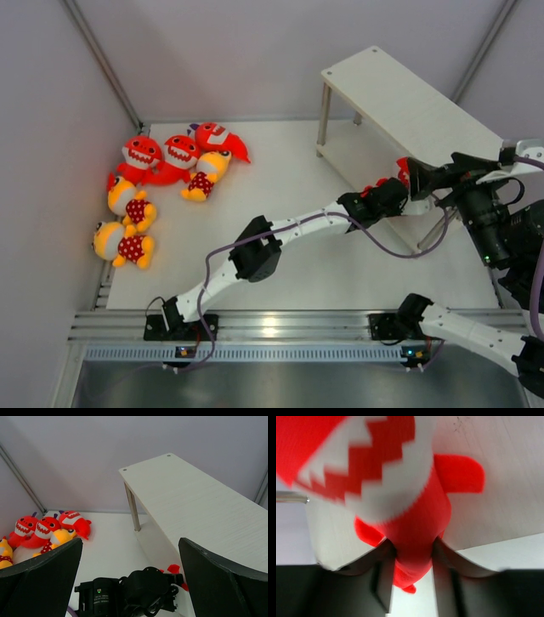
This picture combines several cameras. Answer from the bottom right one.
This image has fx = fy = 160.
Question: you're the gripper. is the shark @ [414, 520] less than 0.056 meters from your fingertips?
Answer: Yes

